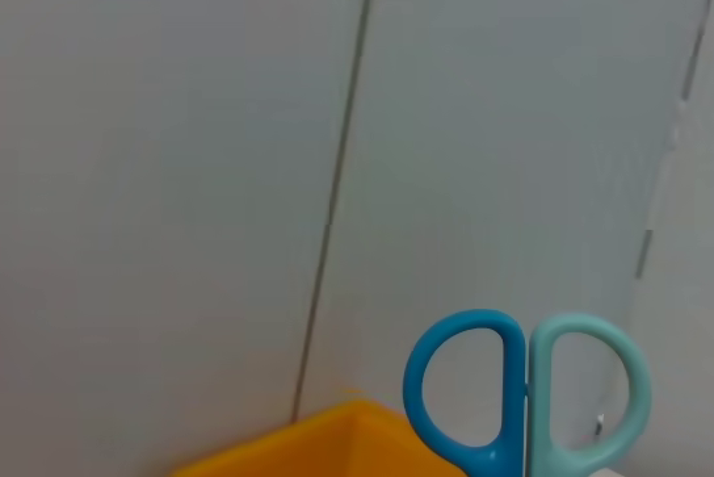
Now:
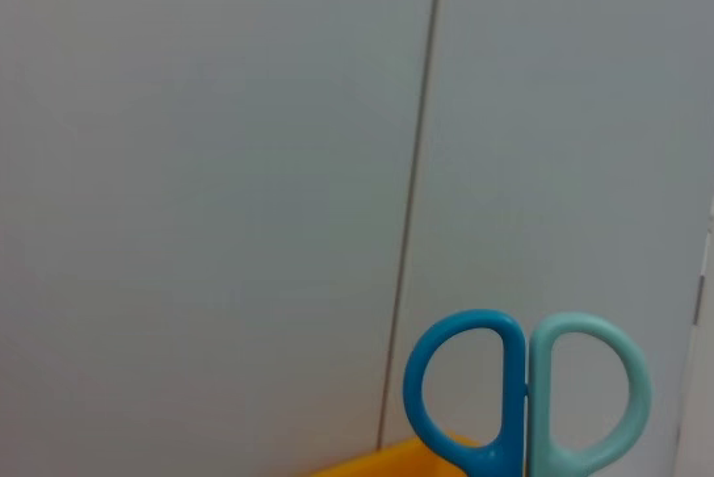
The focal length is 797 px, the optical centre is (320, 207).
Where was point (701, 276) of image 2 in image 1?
[647, 231]
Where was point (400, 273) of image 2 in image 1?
[326, 242]
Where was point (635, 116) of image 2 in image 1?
[596, 67]
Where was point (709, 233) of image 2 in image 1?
[662, 186]
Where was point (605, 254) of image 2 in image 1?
[551, 211]
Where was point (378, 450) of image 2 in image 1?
[293, 422]
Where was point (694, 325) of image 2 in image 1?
[639, 277]
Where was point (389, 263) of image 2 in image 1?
[313, 232]
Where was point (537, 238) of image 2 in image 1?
[479, 199]
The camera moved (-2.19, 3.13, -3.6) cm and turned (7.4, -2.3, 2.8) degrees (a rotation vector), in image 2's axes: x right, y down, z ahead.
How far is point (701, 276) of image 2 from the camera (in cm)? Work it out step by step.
Same point in image 1: (647, 231)
Lens distortion: small
With the camera's turn undone = (647, 231) rotated by (-7.4, 2.3, -2.8) degrees = (692, 319)
Parallax in y = 319 - 276 = 43 px
Pixels from centre = 319 - 207 = 112 px
Depth = (focal length * move down - pixels from centre * move ahead) / parallax = (797 * 3.13 - 112 * (-3.6)) / 43 = (2494.61 - (-403.2)) / 43 = 2897.81 / 43 = 67.4 cm
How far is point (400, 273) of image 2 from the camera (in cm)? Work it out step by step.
Same point in image 1: (326, 242)
Lens distortion: small
With the camera's turn undone = (326, 242) rotated by (-7.4, 2.3, -2.8) degrees = (363, 345)
Parallax in y = 345 - 273 = 72 px
Pixels from centre = 345 - 207 = 138 px
Depth = (focal length * move down - pixels from centre * move ahead) / parallax = (797 * 3.13 - 138 * (-3.6)) / 72 = (2494.61 - (-496.8)) / 72 = 2991.41 / 72 = 41.5 cm
